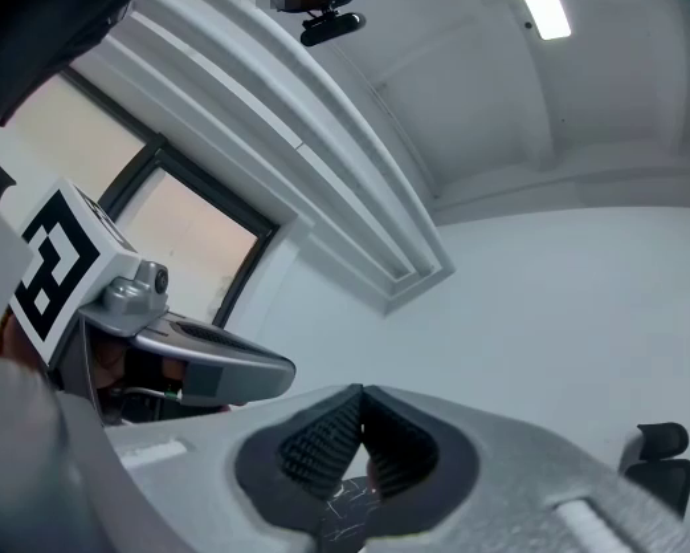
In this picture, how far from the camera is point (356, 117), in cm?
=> Approximately 75.4 centimeters.
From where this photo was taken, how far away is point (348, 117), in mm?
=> Approximately 750 millimeters.
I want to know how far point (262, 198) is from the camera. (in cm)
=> Approximately 111.0 centimeters.
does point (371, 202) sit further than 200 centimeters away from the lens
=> No.
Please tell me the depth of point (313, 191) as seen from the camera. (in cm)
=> Approximately 124.4 centimeters.
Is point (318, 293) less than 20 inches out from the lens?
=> No.
